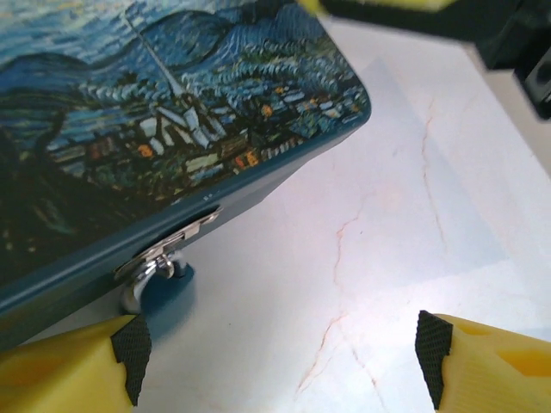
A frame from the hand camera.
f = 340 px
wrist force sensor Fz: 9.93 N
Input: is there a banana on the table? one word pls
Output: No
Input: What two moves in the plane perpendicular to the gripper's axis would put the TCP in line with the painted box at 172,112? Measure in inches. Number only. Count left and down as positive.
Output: (1, -2)
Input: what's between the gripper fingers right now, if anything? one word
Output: Nothing
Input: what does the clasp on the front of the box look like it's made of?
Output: It looks like shiny silver metal.
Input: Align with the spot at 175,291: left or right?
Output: left
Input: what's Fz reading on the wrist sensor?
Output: 9.93 N
